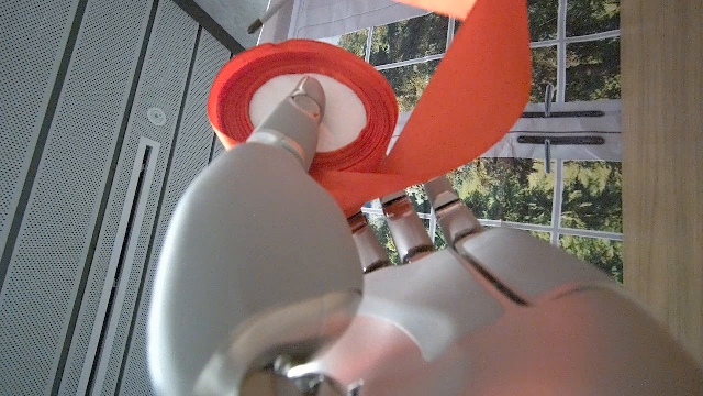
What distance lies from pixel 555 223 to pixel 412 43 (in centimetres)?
46.5

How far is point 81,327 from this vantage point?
94.3 cm

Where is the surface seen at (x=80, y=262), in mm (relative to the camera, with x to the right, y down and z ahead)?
(-1019, 205, 939)

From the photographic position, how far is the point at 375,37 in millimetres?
637

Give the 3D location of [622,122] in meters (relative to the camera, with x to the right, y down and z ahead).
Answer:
(0.456, -0.124, 0.404)

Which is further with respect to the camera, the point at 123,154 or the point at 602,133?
the point at 123,154

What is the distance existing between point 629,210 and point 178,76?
1.634 metres

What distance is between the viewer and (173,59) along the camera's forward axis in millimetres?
1193

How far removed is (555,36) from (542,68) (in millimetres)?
64

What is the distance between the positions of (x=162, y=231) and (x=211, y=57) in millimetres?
900

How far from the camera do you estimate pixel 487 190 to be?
46.7 centimetres

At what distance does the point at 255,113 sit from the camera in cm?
12.4

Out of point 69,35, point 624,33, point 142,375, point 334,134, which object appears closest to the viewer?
point 334,134

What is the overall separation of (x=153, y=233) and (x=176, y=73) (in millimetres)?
728

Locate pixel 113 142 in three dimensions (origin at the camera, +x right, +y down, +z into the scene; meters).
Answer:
(-0.962, -0.235, 1.012)

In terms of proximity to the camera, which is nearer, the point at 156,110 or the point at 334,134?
the point at 334,134

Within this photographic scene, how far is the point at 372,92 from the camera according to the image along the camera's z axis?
0.130 m

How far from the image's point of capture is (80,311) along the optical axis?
37.01 inches

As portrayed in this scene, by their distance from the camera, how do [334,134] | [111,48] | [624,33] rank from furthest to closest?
1. [111,48]
2. [624,33]
3. [334,134]

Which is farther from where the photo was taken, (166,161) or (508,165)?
(166,161)

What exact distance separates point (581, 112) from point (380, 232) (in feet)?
1.346

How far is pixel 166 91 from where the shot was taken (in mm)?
1176

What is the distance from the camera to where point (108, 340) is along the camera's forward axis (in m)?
1.019
